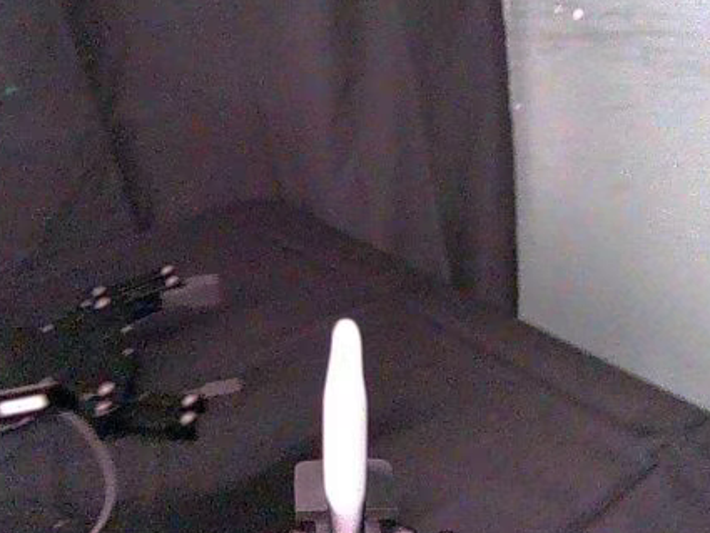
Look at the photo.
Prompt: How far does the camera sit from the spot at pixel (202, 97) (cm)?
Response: 77.9cm

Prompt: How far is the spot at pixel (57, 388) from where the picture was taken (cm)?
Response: 32.9cm

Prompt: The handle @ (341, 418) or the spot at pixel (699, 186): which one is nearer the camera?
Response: the handle @ (341, 418)

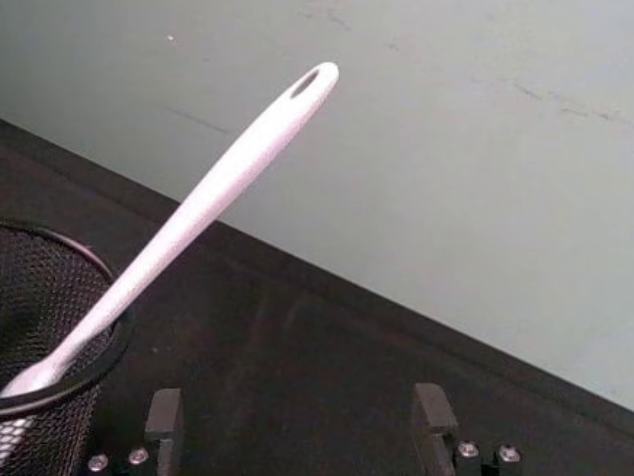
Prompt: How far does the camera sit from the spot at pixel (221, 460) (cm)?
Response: 28.0cm

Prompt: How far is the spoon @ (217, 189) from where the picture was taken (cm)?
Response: 16.7cm

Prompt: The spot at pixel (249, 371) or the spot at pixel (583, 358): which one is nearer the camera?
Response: the spot at pixel (249, 371)

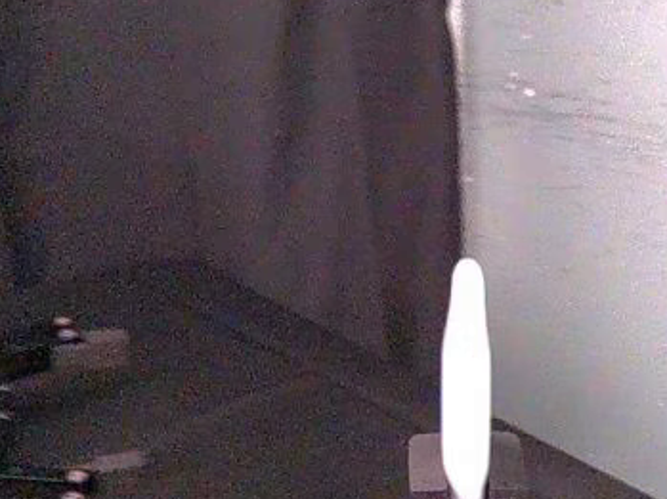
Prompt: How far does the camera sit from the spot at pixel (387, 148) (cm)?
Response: 87.3cm

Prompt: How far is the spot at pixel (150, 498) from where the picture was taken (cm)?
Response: 47.9cm

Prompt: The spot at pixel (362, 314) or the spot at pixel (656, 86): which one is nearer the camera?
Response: the spot at pixel (656, 86)

